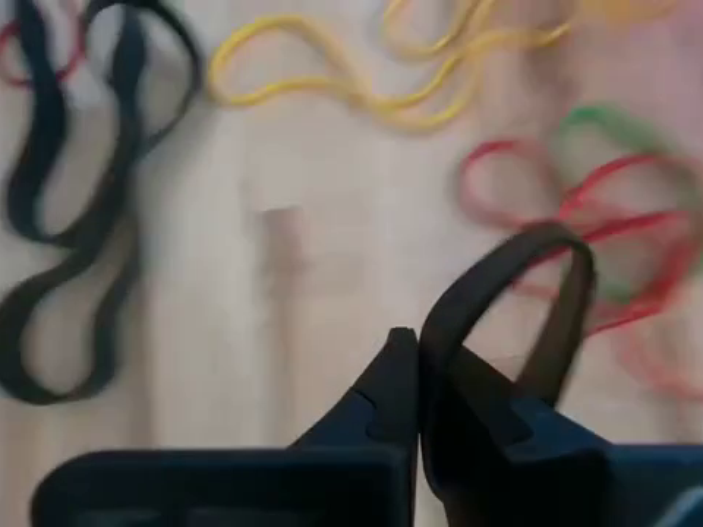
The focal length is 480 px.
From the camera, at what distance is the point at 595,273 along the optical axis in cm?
14.4

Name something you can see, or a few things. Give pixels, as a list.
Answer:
- small black band [547, 286]

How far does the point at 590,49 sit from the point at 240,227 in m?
0.138

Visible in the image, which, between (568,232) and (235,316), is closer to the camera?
(568,232)

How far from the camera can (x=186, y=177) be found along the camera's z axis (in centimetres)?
17.8

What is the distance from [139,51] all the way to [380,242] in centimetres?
12.2

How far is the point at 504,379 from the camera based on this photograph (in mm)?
77

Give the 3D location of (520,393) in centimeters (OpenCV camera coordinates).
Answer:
(2.6, 2.0, 7.3)

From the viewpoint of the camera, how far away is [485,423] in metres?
0.063

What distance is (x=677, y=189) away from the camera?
0.481 feet

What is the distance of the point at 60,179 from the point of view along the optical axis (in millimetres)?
187

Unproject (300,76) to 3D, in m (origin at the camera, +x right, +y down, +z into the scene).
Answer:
(-0.018, -0.069, 0.177)

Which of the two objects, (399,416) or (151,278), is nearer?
(399,416)

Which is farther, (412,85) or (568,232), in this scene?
(412,85)

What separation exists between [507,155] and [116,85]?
0.148 meters

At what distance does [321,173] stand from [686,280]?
0.124 metres

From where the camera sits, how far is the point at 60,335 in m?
0.176

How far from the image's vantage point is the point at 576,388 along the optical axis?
0.467 feet
